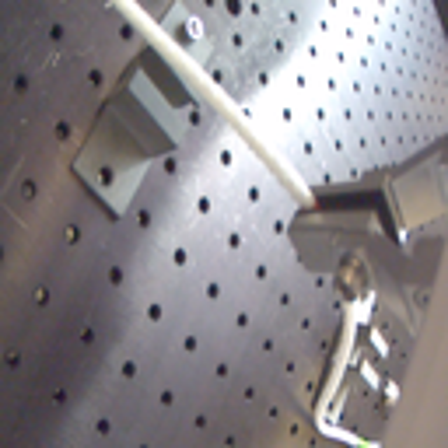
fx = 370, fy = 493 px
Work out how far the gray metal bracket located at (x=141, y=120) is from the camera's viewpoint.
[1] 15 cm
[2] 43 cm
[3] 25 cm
[1] 15 cm

